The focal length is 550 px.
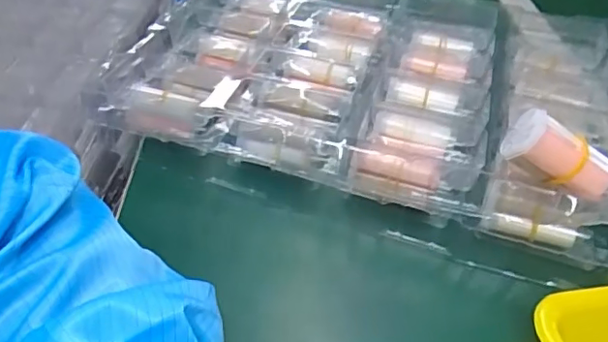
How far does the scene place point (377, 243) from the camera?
392 mm

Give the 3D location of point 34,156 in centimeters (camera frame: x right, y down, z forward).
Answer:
(-14.8, -0.8, 29.7)

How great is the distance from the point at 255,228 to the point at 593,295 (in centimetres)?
21.8

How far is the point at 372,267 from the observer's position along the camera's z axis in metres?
0.380

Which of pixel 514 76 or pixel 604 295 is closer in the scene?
pixel 604 295

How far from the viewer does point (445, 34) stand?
0.564 metres

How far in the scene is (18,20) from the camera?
0.596 m

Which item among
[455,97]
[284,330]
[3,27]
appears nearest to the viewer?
[284,330]

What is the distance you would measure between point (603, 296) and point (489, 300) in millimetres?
65

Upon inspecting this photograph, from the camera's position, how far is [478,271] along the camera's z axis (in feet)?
1.233

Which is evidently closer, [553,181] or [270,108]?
[553,181]

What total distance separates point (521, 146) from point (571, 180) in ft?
0.120

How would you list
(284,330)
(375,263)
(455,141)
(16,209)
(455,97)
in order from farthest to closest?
(455,97) → (455,141) → (375,263) → (284,330) → (16,209)

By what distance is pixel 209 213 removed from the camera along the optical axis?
0.399m

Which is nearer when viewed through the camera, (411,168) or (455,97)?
(411,168)

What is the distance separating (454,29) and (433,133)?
0.181 m

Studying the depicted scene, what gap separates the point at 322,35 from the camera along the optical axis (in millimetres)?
536

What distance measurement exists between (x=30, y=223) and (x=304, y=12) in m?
0.379

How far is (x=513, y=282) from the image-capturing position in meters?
0.372

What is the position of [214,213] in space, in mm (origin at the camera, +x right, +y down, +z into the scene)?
(-65, 31, 400)

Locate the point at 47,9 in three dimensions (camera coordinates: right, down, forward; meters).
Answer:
(-0.299, -0.189, 0.628)

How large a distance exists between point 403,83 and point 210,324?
11.56 inches

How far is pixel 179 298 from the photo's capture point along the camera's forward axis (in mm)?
254
